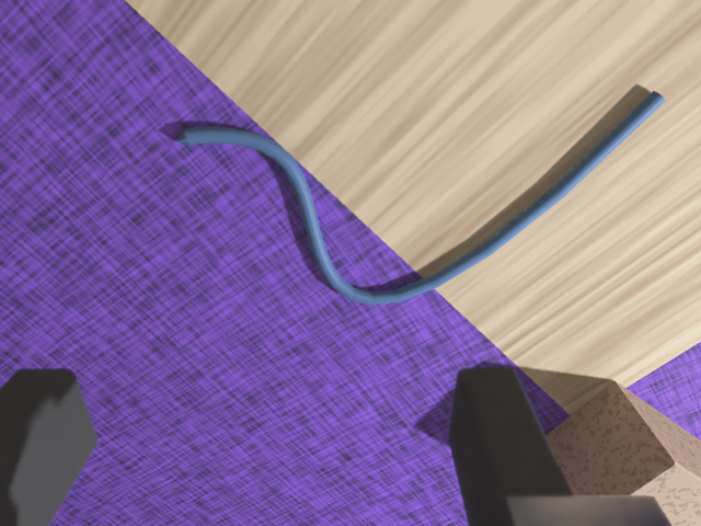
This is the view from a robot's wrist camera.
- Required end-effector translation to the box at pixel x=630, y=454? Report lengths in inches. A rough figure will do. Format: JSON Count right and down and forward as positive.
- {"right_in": 6, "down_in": 4, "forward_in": 3}
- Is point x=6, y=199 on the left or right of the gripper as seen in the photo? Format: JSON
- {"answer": "left"}
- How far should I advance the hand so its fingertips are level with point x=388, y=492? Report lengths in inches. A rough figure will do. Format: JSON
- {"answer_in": 4}
